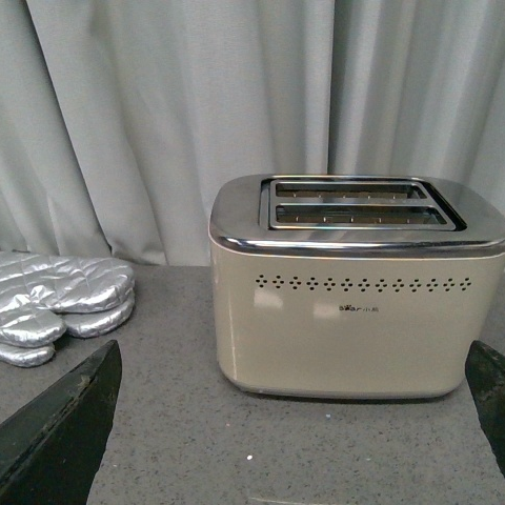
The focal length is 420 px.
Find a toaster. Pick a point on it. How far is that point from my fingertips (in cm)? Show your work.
Where the fingertips would meet: at (283, 351), depth ≈ 10.0 cm
Toaster: at (361, 289), depth ≈ 32.9 cm
Forward = object depth - fingertip depth = 32.9 - 10.0 = 22.9 cm
Right of the fingertips ≈ 7.9 cm
Down from the fingertips ≈ 0.3 cm
Distance = √(forward² + right² + down²) = √(22.9² + 7.9² + 0.3²) = 24.2 cm
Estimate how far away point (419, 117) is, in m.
0.54
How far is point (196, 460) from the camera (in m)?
0.36
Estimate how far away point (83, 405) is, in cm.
8.0
